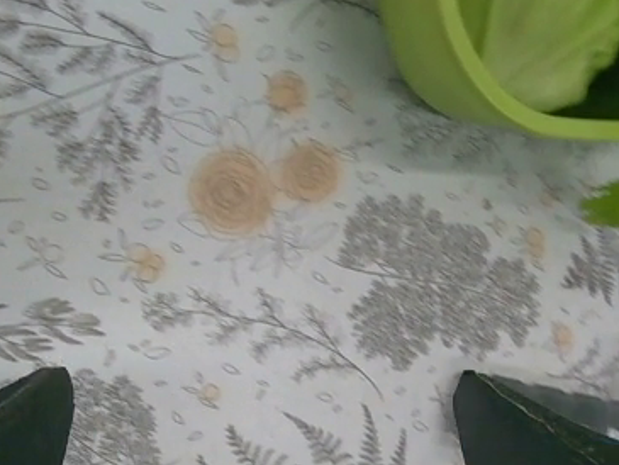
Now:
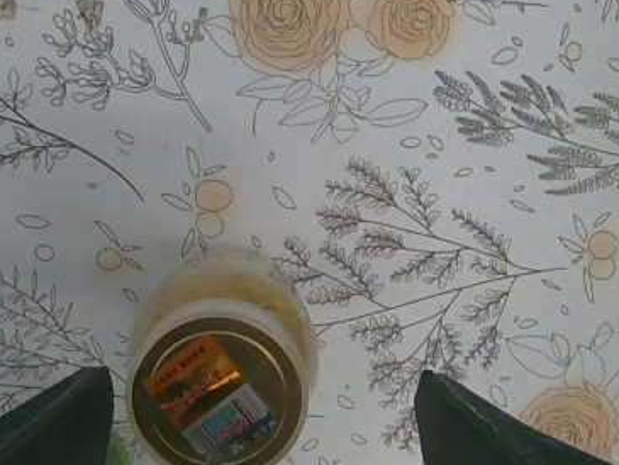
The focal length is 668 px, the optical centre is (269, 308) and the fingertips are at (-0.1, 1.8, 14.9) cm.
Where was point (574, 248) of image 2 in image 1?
[201, 38]
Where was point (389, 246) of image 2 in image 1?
[50, 44]
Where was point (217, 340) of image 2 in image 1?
out of view
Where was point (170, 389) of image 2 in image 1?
out of view
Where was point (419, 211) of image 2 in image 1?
[70, 13]
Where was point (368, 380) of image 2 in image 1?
[57, 162]
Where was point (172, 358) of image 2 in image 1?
out of view
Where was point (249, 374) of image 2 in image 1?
out of view
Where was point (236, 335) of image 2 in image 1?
out of view
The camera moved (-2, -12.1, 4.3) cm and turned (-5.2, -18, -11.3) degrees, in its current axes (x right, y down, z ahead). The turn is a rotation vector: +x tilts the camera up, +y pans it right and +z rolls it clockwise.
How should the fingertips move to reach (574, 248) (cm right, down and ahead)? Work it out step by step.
Match in image 1: (201, 38)
Lens distortion: small
Corrected for the turn = (201, 38) rotated by (5.2, 18, 11.3) degrees = (479, -33)
Shift in y = -33 - 248 = -281 px
Pixels from centre = -33 - 308 = -341 px
Depth = (focal length * move down - pixels from centre * move ahead) / shift = (668 * (-12.1) - (-341) * 4.3) / (-281) = (-8082.8 - (-1466.3)) / (-281) = -6616.5 / (-281) = 23.5 cm
Right of the camera = (x - centre x) * depth / focal length = (574 - 269) * 23.5 / 668 = 10.7 cm
Down from the camera = (y - centre y) * depth / focal length = (248 - 308) * 23.5 / 668 = -2.1 cm
From the fingertips = (right, down, depth) - fingertips = (10.7, -2.1, 23.5) - (-0.1, 1.8, 14.9) = (10.8, -3.9, 8.6) cm
Between the fingers? no
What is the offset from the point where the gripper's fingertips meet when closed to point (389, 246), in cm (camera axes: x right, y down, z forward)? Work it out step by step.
Match in image 1: (50, 44)
Lens distortion: small
Corrected for the turn = (50, 44) rotated by (5.2, 18, 11.3) degrees = (323, -35)
Shift in y = -35 - 246 = -281 px
Pixels from centre = -35 - 308 = -343 px
Depth = (focal length * move down - pixels from centre * move ahead) / shift = (668 * (-12.1) - (-343) * 4.3) / (-281) = (-8082.8 - (-1474.9)) / (-281) = -6607.9 / (-281) = 23.5 cm
Right of the camera = (x - centre x) * depth / focal length = (389 - 269) * 23.5 / 668 = 4.2 cm
Down from the camera = (y - centre y) * depth / focal length = (246 - 308) * 23.5 / 668 = -2.2 cm
From the fingertips = (right, down, depth) - fingertips = (4.2, -2.2, 23.5) - (-0.1, 1.8, 14.9) = (4.3, -4.0, 8.6) cm
Between the fingers? no
